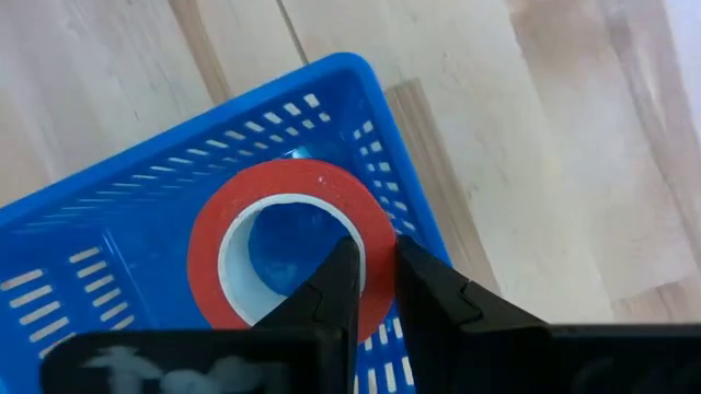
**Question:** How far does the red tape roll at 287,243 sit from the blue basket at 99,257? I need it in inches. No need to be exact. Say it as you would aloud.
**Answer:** Three inches

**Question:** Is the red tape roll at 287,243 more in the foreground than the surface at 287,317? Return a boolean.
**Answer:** False

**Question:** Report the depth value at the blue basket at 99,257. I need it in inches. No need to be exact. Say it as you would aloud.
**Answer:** Six inches

